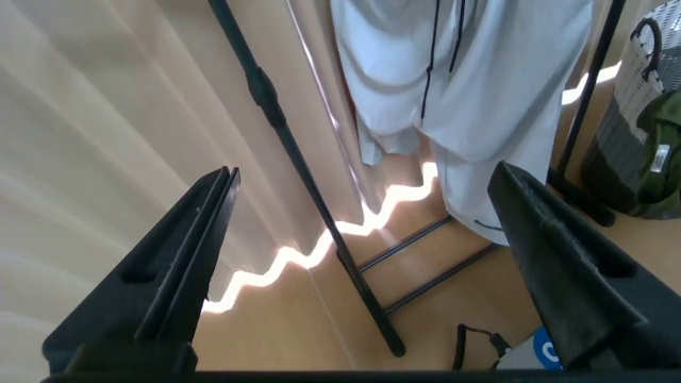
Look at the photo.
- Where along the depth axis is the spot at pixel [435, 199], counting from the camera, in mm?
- I'd estimate 1193 mm.
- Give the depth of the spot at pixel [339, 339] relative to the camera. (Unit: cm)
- 100.3 cm, roughly.
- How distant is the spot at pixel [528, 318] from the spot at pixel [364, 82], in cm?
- The distance is about 76.9 cm.
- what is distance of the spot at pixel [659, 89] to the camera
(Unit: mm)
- Its depth is about 706 mm.
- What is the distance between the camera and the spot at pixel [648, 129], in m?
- The depth is 0.708 m.
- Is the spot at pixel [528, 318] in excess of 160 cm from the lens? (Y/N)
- N
